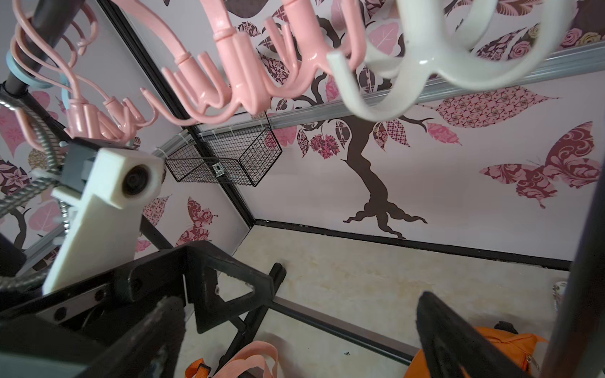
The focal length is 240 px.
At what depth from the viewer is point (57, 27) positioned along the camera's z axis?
179mm

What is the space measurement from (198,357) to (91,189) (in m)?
0.734

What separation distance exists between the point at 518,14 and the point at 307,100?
40.1 centimetres

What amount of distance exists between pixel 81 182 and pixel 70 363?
0.096m

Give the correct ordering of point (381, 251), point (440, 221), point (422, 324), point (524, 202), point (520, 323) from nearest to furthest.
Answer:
1. point (422, 324)
2. point (520, 323)
3. point (524, 202)
4. point (440, 221)
5. point (381, 251)

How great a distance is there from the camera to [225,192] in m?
0.986

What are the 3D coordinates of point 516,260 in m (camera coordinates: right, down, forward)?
(0.512, 0.157, 0.588)

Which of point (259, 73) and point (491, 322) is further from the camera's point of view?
point (491, 322)

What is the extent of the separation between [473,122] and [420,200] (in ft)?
0.750

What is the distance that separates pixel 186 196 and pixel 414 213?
29.65 inches

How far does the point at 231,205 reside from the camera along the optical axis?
3.320 feet

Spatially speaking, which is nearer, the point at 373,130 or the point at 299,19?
the point at 299,19

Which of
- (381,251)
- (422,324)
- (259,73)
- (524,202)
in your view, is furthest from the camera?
(381,251)

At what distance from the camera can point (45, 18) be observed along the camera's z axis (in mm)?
171

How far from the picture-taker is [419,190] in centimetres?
62.9

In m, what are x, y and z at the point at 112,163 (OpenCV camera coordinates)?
(-0.114, -0.014, 0.141)

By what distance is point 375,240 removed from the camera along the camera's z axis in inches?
30.46

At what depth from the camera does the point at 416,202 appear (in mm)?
655

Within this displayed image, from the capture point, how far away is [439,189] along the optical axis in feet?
1.977

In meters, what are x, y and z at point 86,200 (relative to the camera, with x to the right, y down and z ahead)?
(-0.128, 0.006, 0.141)

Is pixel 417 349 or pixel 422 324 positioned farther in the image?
pixel 417 349

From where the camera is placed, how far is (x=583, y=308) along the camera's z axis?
5.42 inches

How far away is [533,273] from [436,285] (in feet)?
0.643
